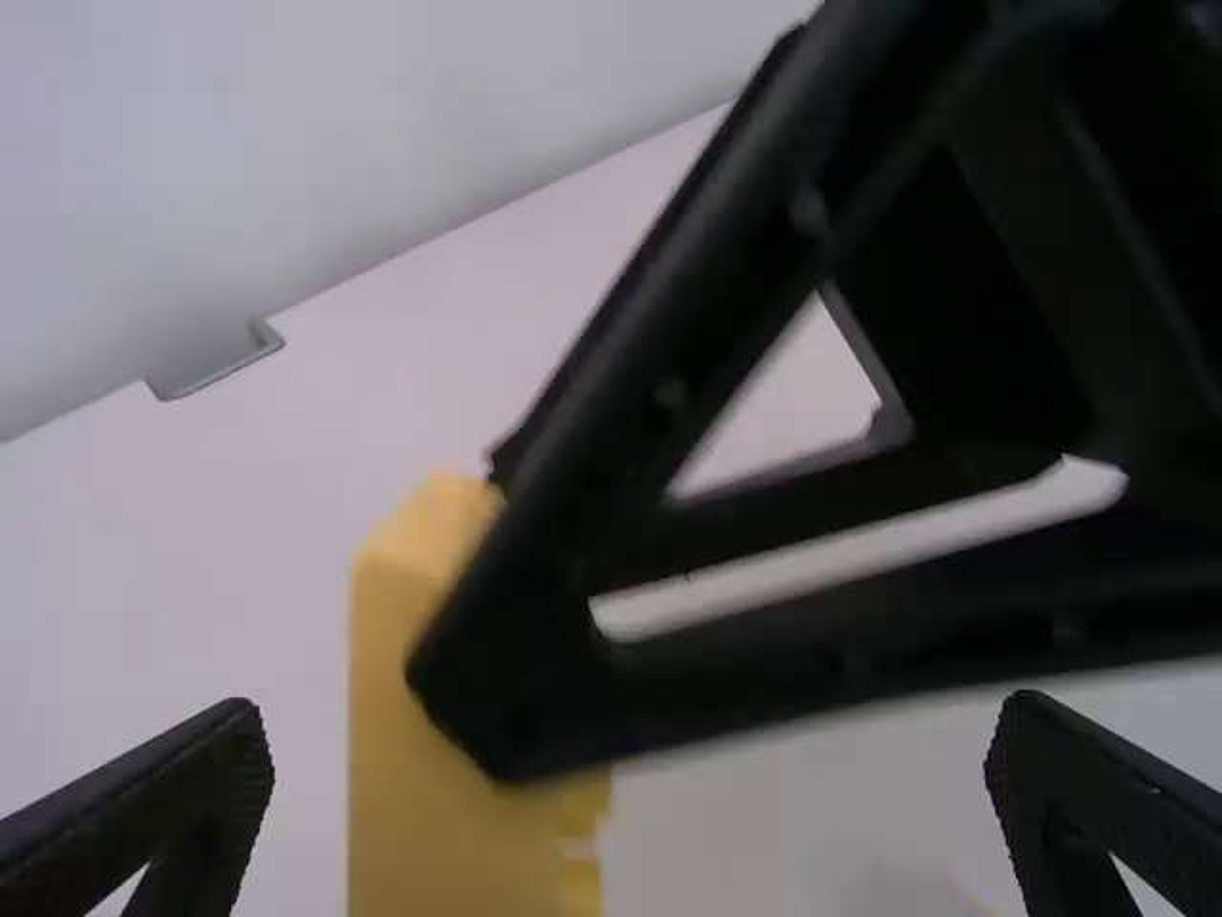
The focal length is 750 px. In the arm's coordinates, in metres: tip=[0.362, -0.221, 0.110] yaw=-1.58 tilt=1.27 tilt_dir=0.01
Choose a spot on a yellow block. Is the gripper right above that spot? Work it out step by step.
Yellow block: at (430, 734)
Going straight down, the gripper lands at: (631, 736)
Error right in the image ~ -0.015 m
Error up in the image ~ -0.014 m
Image right, in the arm's axes = (cos(yaw), sin(yaw)) = (cos(-1.58), sin(-1.58)) = (-0.009, -1.000)
Image up, in the arm's axes = (-sin(yaw), cos(yaw)) = (1.000, -0.009)
Move = error right * image right + error up * image up = -0.015 * (-0.009, -1.000) + (-0.014) * (1.000, -0.009) = (-0.014, 0.015) m
Target = tip + move = (0.362, -0.221) + (-0.014, 0.015) = (0.348, -0.206) m
Distance to move = sqrt((-0.014)**2 + 0.015**2) = 0.021 m
Lined up (within 0.02 m)? 0.021 >= 0.02, so no
